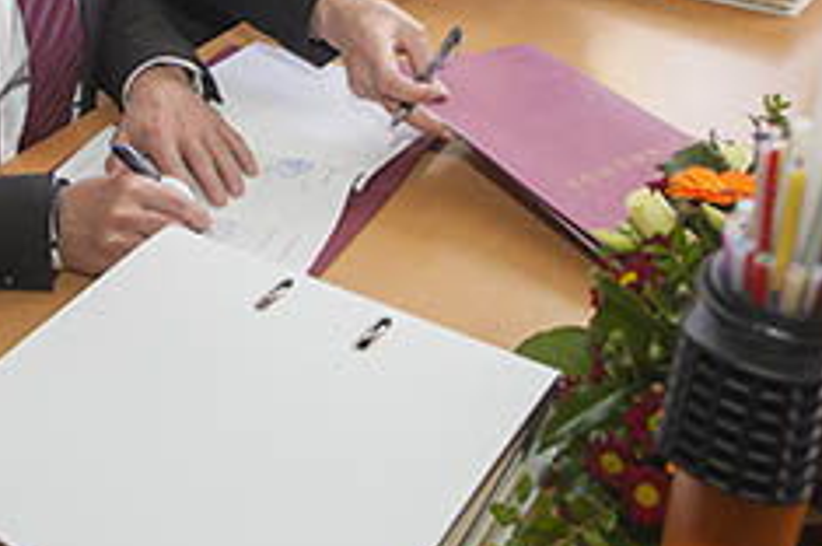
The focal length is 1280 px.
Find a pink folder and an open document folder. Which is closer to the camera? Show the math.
Pink folder: at (557, 134), depth ~ 112.5 cm
Open document folder: at (236, 495), depth ~ 75.7 cm
Comparison: 75.7 < 112.5
Closer: open document folder
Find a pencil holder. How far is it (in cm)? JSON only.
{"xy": [729, 519], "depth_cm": 57.2}
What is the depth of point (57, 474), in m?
0.782
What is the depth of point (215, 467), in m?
0.774
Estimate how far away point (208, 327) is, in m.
0.875
